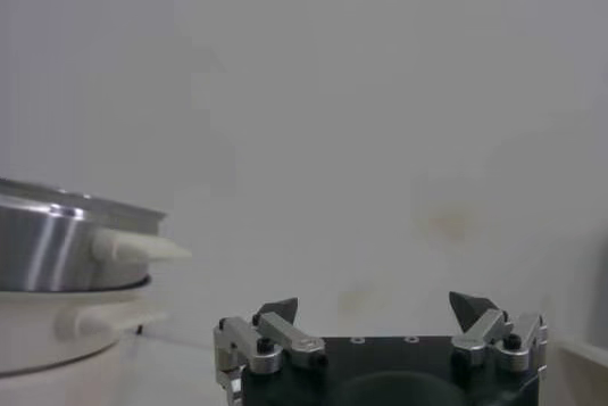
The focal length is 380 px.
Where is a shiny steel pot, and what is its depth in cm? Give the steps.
Position in the image: (76, 241)
Endpoints: (90, 196), (90, 290)
Span in the image = 290 − 196 = 94 px
True span ≈ 7.5 cm
Distance from the camera = focal length × true span ÷ span in the image = 380 × 7.5 ÷ 94 = 30.3 cm
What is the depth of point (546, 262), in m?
0.750
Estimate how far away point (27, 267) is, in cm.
25.9
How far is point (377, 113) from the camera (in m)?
0.761
